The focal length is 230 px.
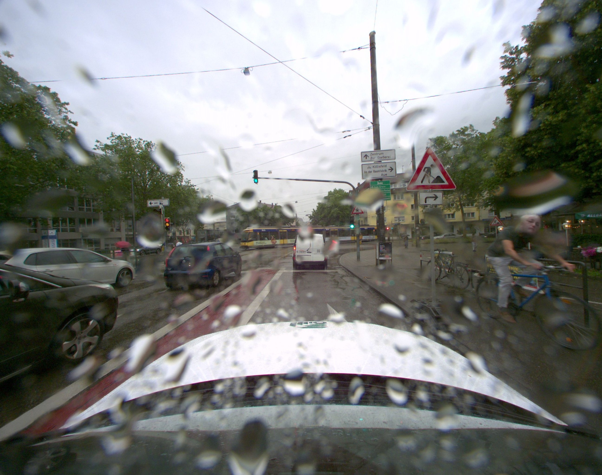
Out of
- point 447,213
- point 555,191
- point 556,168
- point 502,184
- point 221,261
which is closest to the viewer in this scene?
point 221,261

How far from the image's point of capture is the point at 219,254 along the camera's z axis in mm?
7227

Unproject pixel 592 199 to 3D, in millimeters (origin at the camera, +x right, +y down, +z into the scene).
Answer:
(24354, -3057, 19069)

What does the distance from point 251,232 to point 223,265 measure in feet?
81.5

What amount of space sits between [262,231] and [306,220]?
22.8 metres

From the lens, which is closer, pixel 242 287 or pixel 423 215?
pixel 242 287

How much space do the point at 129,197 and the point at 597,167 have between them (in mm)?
52466

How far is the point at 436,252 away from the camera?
25.0ft

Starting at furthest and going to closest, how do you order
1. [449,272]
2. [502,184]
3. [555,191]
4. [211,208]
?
1. [211,208]
2. [502,184]
3. [555,191]
4. [449,272]

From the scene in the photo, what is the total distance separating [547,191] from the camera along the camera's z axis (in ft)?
46.3

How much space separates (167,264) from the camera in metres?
6.92

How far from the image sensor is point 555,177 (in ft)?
46.7

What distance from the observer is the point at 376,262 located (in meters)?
12.2

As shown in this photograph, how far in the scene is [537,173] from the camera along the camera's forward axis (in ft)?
48.7

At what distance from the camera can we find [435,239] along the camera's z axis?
110 feet

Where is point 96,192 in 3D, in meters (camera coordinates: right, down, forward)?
(-33.24, -6.88, 35.83)

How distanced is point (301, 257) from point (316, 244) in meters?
0.94

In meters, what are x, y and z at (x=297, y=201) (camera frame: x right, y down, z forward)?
(-1.85, -7.78, 51.87)

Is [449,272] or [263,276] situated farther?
[263,276]

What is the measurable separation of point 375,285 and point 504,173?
53.4 ft

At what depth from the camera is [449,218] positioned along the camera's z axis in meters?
52.2

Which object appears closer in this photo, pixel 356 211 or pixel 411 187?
pixel 411 187

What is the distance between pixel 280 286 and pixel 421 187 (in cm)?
818
